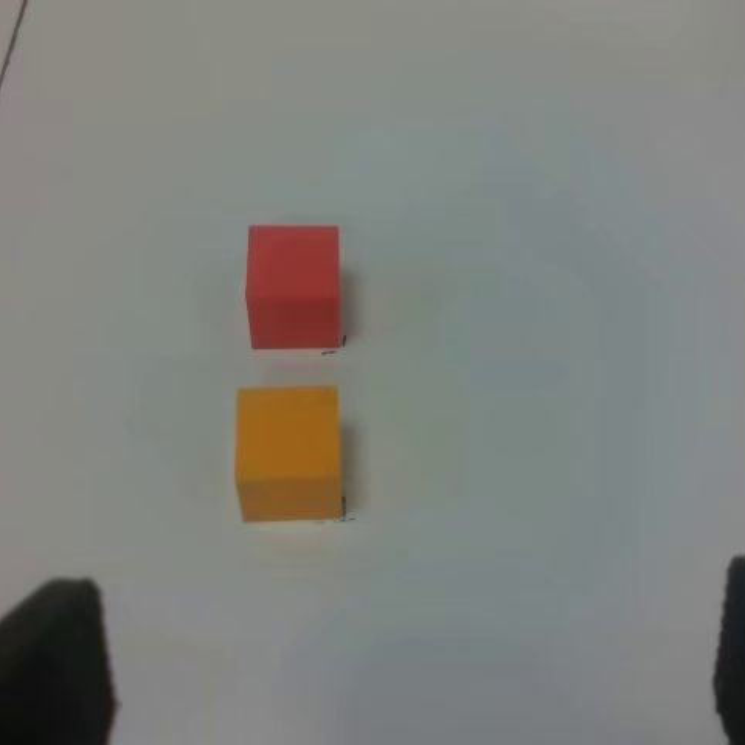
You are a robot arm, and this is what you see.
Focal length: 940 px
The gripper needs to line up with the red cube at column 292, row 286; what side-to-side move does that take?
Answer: 1.1in to the left.
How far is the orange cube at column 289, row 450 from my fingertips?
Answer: About 9.7in.
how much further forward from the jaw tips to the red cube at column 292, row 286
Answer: About 11.6in.
